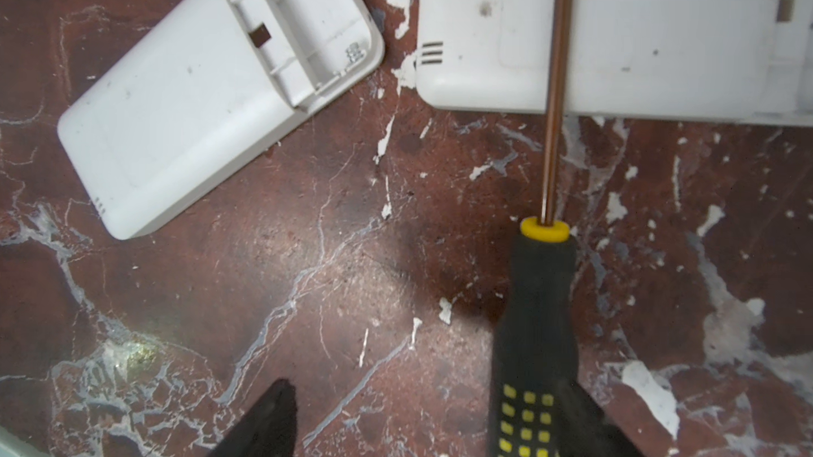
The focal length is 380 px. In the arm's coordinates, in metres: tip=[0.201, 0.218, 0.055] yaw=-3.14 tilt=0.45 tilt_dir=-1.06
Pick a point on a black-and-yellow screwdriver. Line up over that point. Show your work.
Black-and-yellow screwdriver: pixel (534, 366)
Where the gripper would land: (445, 315)
Error right in the picture ≈ 0.030 m
Error up in the picture ≈ 0.001 m
Picture right, in the arm's axes = (cos(yaw), sin(yaw)) = (cos(-3.14), sin(-3.14)) = (-1.000, -0.002)
Picture up, in the arm's axes = (-sin(yaw), cos(yaw)) = (0.002, -1.000)
Move = error right × picture right + error up × picture up = 0.030 × (-1.000, -0.002) + 0.001 × (0.002, -1.000) = (-0.030, -0.001) m
Target = tip + move = (0.201, 0.218) + (-0.030, -0.001) = (0.171, 0.217) m
Distance to move = √((-0.030)² + (-0.001)²) = 0.030 m
Lined up to begin with (within 0.02 m)? 0.030 ≥ 0.02, so no
